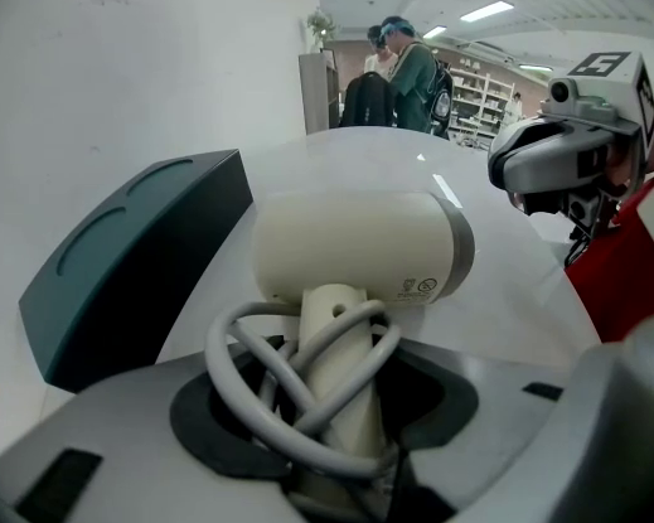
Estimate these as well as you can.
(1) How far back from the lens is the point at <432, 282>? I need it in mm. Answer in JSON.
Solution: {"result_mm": 109}
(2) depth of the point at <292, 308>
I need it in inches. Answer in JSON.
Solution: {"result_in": 4.6}
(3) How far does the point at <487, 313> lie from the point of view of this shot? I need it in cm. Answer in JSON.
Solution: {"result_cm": 12.3}
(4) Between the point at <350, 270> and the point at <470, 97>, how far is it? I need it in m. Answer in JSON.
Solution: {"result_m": 3.558}
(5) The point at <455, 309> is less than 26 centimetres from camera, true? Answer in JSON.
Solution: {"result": true}
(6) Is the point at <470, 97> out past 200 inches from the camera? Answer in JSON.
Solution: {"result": false}
